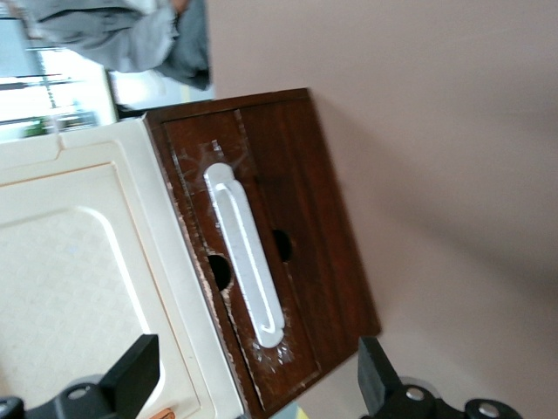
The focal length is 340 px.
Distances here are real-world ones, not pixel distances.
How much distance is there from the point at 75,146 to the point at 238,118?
16.4 cm

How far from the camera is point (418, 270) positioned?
39.5 centimetres

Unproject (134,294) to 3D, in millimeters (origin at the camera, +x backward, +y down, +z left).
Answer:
(-330, 79, 144)

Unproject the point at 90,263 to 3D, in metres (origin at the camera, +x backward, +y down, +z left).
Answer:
(-0.312, 0.045, 0.178)

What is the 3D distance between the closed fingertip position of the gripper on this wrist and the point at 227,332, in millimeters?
216

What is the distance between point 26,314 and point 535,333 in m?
0.451

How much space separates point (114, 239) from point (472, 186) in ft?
1.116

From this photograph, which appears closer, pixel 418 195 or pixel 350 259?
pixel 418 195

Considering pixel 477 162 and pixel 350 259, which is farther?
pixel 350 259

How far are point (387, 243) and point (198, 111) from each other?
269mm

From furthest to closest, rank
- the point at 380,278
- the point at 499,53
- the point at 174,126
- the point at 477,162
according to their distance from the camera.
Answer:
the point at 380,278 → the point at 174,126 → the point at 477,162 → the point at 499,53

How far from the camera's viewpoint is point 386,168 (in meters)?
0.382

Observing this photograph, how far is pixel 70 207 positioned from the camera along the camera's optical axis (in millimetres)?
304

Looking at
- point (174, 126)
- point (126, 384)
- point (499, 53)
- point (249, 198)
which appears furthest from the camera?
point (249, 198)

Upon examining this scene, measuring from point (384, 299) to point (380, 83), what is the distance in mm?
276

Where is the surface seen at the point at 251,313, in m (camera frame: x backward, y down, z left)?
(-0.371, 0.109, 0.033)

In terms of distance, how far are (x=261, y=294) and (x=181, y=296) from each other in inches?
3.32

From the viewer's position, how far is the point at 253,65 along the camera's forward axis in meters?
0.527

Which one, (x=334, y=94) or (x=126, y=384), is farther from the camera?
(x=334, y=94)

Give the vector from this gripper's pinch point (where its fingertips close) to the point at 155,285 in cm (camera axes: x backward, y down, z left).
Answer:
(-17.7, 1.9, 11.5)

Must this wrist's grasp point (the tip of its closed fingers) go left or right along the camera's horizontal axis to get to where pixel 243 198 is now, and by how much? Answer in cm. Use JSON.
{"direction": "left", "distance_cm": 2.8}

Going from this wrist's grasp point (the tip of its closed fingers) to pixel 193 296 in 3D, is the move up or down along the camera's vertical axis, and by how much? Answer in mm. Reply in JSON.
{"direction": "down", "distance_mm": 35}

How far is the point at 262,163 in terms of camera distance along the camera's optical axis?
1.285ft

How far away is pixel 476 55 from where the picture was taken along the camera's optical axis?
0.270m

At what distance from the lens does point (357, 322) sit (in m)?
0.461

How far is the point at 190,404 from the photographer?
14.12 inches

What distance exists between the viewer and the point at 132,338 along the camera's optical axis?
0.329 metres
